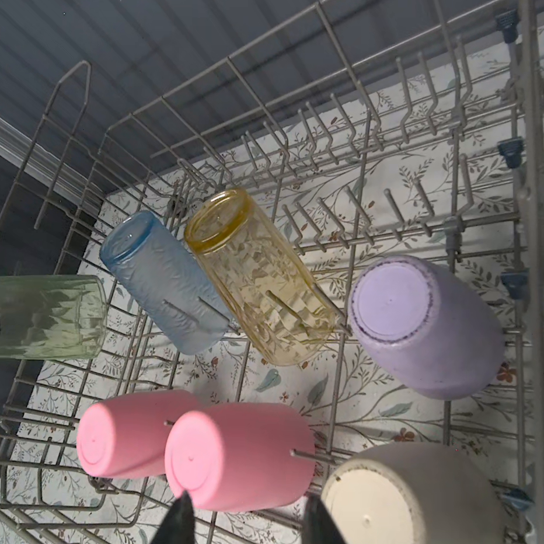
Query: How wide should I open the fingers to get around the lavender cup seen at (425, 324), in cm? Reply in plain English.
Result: 6.2 centimeters, roughly.
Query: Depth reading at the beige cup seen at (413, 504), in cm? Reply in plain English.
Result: Approximately 17.5 centimeters.
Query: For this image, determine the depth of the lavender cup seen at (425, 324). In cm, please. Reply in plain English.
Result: 20.4 centimeters from the camera.
